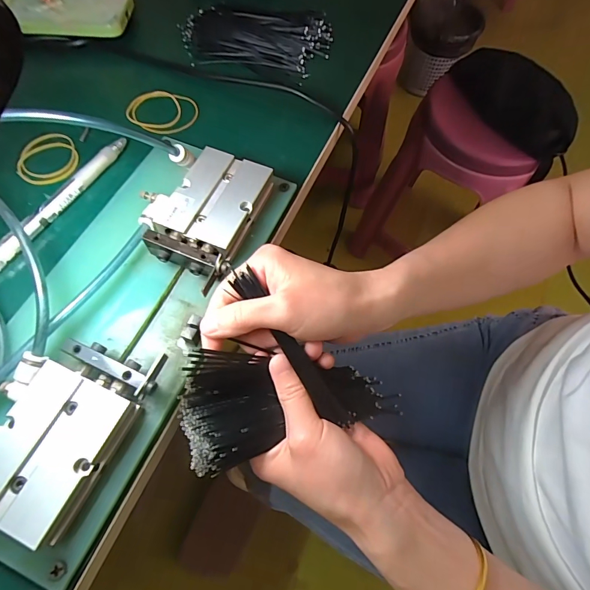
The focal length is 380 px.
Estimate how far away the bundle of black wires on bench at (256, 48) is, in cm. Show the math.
Opposite edges: (181, 33), (333, 41)
Physical size: about 14.9 cm
Apparent size = sqrt((333 - 181)^2 + (41 - 33)^2) = 152 px
Distance from the camera = focal length * physical size / apparent size = 380 * 14.9 / 152 = 37.2 cm
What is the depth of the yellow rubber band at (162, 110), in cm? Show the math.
Opposite edges: (127, 105), (195, 122)
Physical size: about 6.2 cm
Apparent size = sqrt((195 - 127)^2 + (122 - 105)^2) = 70 px
Distance from the camera = focal length * physical size / apparent size = 380 * 6.2 / 70 = 33.7 cm
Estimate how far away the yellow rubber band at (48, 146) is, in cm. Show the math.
Opposite edges: (16, 162), (79, 162)
Physical size: about 5.1 cm
Apparent size = 79 - 16 = 63 px
Distance from the camera = focal length * physical size / apparent size = 380 * 5.1 / 63 = 30.8 cm
